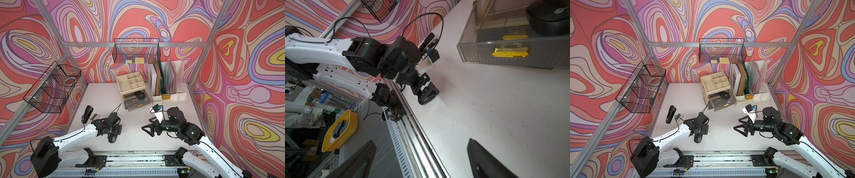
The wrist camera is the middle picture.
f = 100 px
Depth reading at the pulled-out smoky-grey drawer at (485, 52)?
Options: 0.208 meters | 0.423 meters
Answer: 0.208 meters
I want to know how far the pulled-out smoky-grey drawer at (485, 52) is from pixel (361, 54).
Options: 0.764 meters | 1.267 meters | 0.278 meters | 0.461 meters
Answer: 0.278 meters
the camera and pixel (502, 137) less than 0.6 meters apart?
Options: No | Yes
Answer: Yes
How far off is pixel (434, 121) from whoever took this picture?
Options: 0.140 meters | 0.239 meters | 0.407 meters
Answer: 0.407 meters
